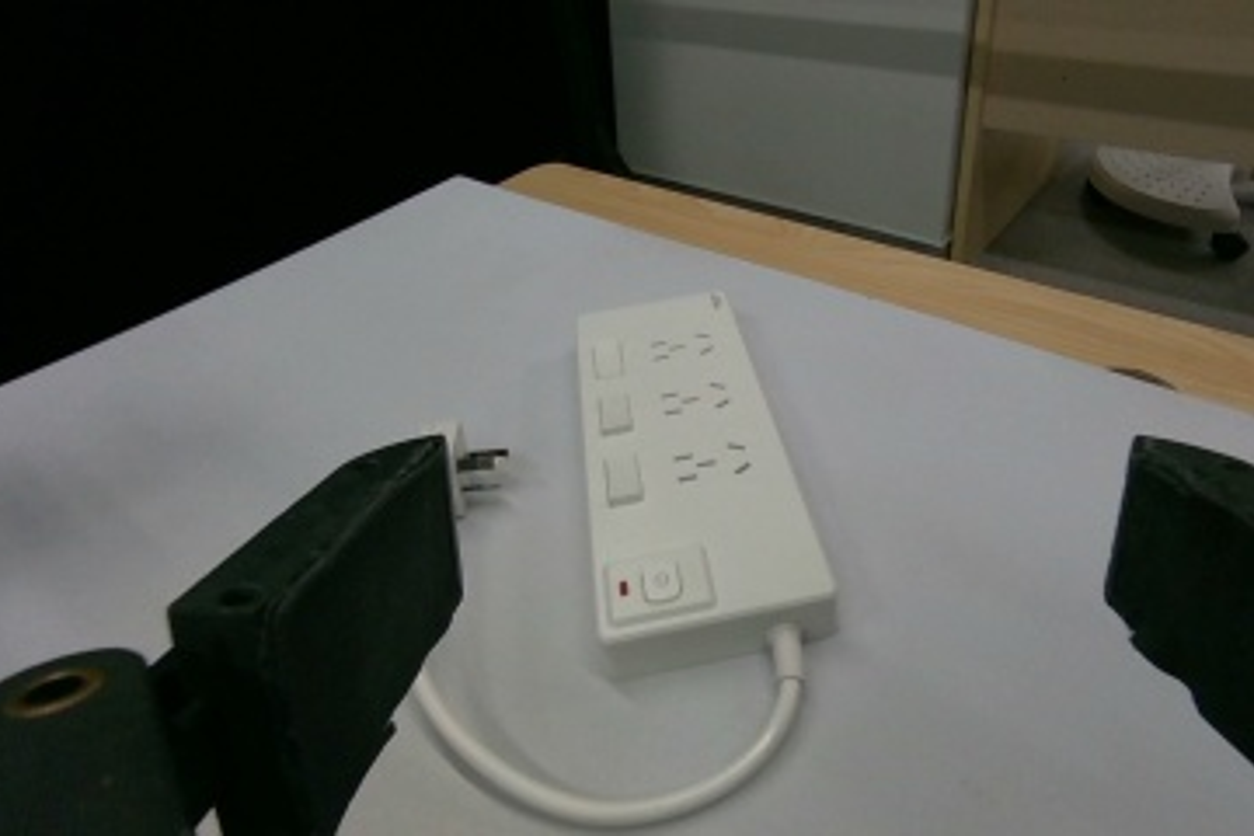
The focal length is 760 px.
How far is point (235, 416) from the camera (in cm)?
42.2
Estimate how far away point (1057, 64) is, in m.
1.283
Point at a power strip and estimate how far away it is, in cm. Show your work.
Pixel: (705, 548)
Endpoints: (591, 497), (783, 462)
Size in pixels = √((783 − 591)² + (497 − 462)²) = 195 px
Physical size ≈ 8.0 cm
Distance = focal length × physical size ÷ size in pixels = 760 × 8.0 ÷ 195 = 31.2 cm
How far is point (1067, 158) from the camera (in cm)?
192.8
